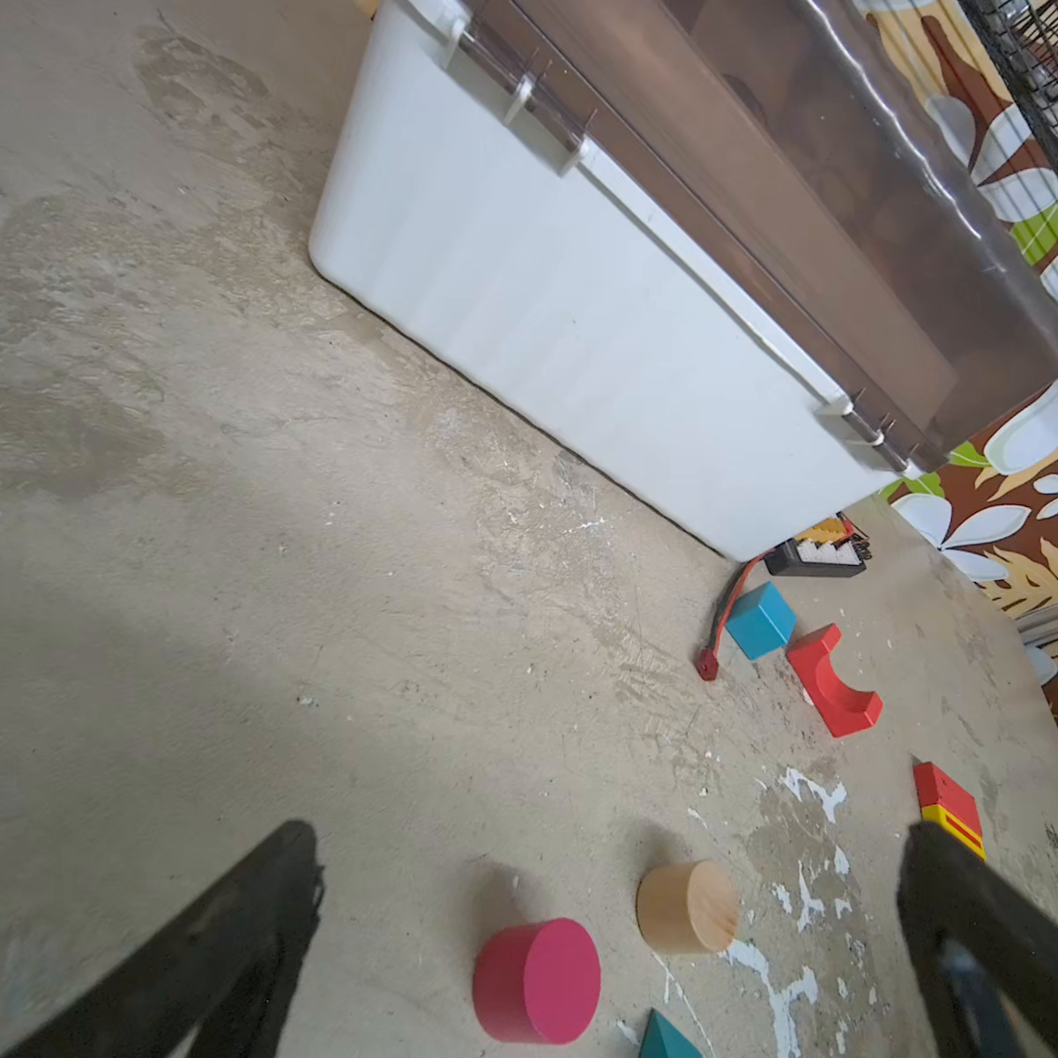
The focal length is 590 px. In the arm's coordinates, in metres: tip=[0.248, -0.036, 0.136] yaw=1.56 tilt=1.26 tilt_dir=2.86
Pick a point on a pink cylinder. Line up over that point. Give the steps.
Pink cylinder: at (537, 979)
Where the gripper would land: (316, 948)
Error right in the picture ~ 0.057 m
Error up in the picture ~ -0.005 m
Picture right, in the arm's axes = (cos(yaw), sin(yaw)) = (cos(1.56), sin(1.56)) = (0.011, 1.000)
Picture up, in the arm's axes = (-sin(yaw), cos(yaw)) = (-1.000, 0.011)
Move = error right * picture right + error up * picture up = 0.057 * (0.011, 1.000) + (-0.005) * (-1.000, 0.011) = (0.006, 0.057) m
Goal = tip + move = (0.248, -0.036) + (0.006, 0.057) = (0.254, 0.021) m
Distance to move = sqrt(0.006**2 + 0.057**2) = 0.057 m
Already lined up (within 0.02 m)? 0.057 >= 0.02, so no
